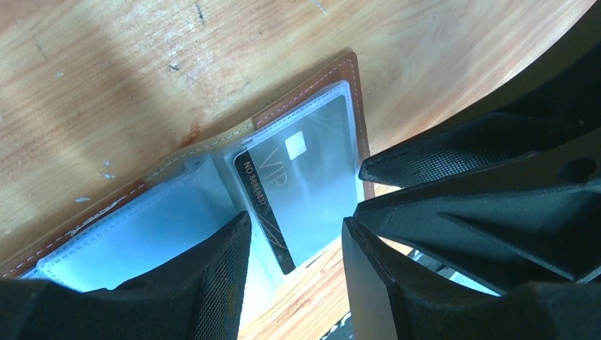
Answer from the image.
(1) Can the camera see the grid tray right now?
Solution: No.
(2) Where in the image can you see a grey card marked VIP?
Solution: (x=305, y=177)
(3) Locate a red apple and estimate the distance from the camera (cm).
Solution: I don't see a red apple.
